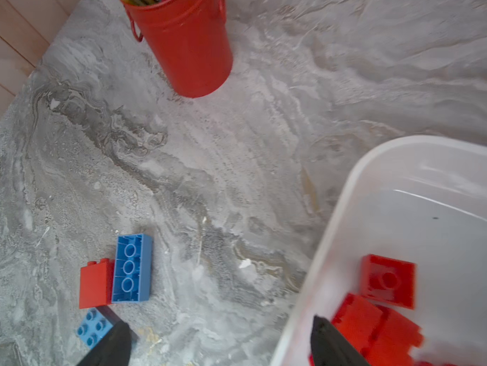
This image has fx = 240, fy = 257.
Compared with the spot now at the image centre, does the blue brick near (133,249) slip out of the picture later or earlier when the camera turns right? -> earlier
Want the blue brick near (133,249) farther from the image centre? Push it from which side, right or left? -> right
